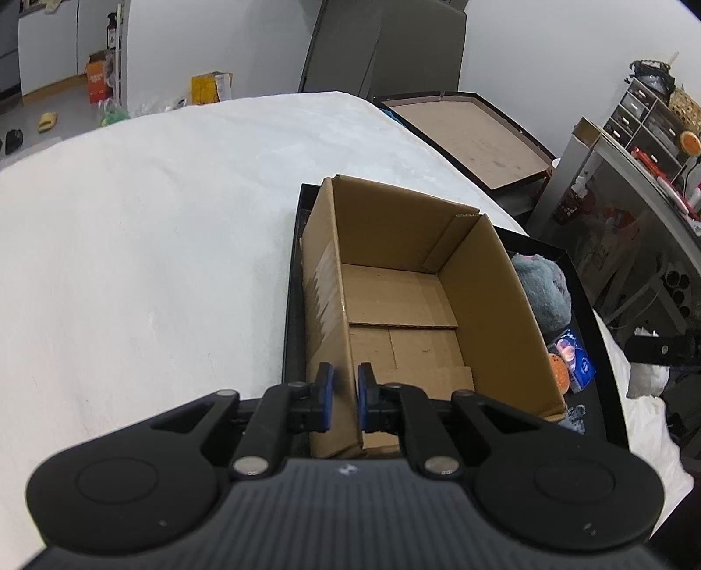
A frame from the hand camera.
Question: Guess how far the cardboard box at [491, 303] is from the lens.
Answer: 0.263 m

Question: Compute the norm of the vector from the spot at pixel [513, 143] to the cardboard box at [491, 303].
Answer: 0.715 m

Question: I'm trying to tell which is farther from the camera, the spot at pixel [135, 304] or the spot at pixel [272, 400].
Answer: The spot at pixel [135, 304]

